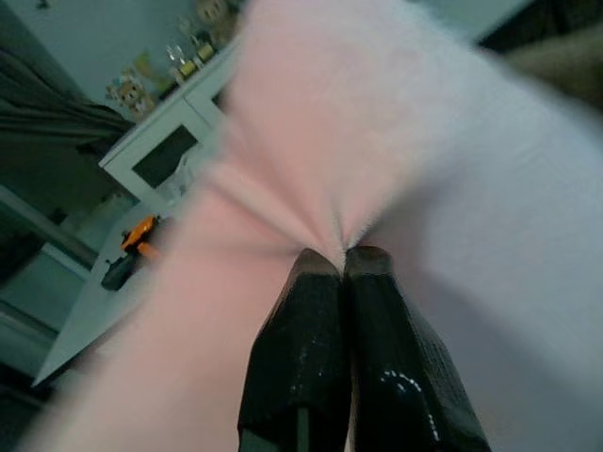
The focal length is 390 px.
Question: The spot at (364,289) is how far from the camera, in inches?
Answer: 2.9

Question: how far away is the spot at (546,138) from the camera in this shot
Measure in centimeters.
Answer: 11.4

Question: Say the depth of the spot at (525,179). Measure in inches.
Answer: 4.3

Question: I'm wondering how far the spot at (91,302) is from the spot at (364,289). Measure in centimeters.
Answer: 94.3

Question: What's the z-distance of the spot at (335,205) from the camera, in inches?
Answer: 3.9

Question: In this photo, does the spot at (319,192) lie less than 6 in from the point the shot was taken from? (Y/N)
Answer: Y.

